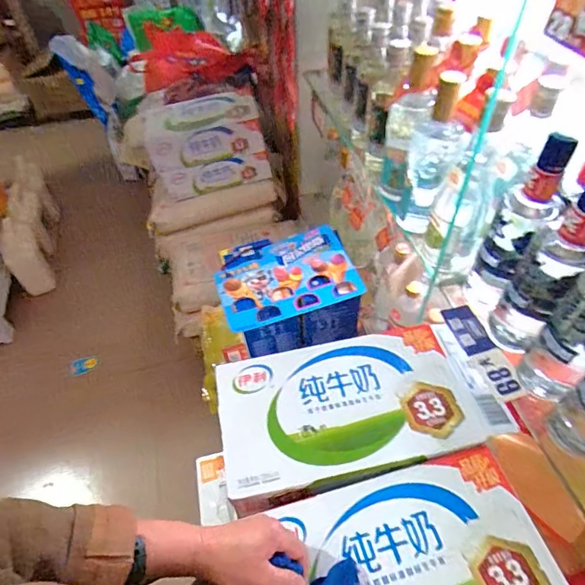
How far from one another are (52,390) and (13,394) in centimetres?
12.7

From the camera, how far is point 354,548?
50.5 centimetres

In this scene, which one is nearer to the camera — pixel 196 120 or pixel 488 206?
pixel 488 206

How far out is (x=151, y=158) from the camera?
1.37 meters

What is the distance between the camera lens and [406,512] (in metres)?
0.53

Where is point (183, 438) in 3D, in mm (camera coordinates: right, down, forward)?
(-375, 504, 1506)

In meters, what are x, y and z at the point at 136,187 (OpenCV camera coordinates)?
(-0.596, -0.401, 1.668)

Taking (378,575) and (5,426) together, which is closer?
(378,575)

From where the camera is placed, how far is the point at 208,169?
1305mm

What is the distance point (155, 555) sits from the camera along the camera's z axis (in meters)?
0.40

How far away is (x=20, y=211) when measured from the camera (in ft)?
5.35

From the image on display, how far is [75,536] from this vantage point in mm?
355

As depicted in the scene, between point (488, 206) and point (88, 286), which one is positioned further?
point (88, 286)

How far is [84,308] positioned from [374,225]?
109.3cm

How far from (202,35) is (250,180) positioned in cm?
63.3

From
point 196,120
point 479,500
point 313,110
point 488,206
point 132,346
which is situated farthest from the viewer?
point 132,346

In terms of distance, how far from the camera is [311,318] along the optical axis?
0.97 m

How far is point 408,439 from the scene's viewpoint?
1.890 feet

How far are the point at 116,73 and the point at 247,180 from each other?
0.96m

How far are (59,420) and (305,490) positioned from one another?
1.31 m

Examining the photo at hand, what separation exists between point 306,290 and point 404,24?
55.3 cm

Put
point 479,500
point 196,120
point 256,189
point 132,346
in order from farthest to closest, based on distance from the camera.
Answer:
point 132,346 → point 256,189 → point 196,120 → point 479,500

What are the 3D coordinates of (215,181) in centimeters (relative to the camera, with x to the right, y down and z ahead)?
(-23.6, -34.1, 134.1)
